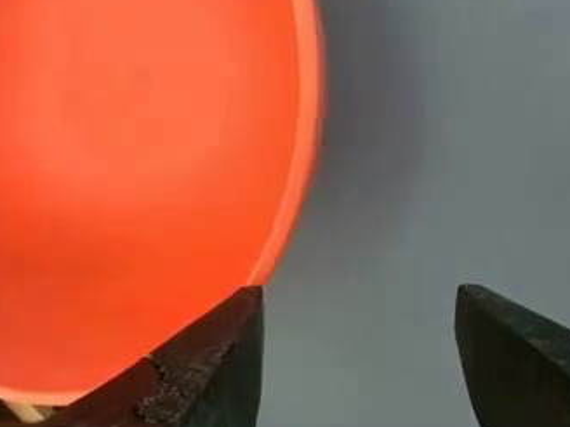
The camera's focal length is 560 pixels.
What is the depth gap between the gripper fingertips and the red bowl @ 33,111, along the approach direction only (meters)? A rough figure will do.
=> 0.08 meters more.
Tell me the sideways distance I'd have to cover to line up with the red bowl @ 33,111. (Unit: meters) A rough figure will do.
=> Estimate: 0.10 meters left.
